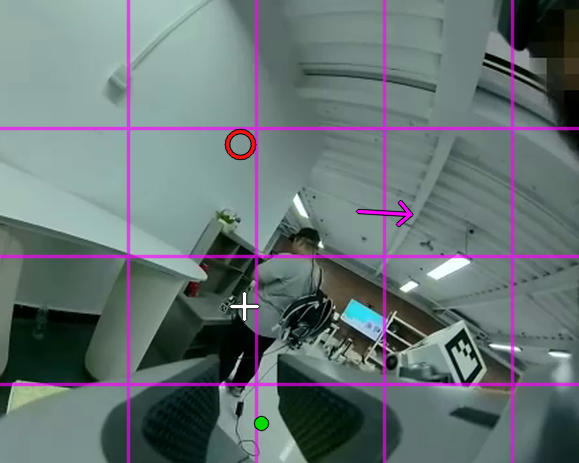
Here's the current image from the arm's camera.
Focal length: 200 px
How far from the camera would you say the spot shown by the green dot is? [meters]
around 1.30 m
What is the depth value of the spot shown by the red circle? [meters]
around 1.40 m
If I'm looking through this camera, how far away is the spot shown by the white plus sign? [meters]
around 1.37 m
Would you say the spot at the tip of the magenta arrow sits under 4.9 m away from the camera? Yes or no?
yes
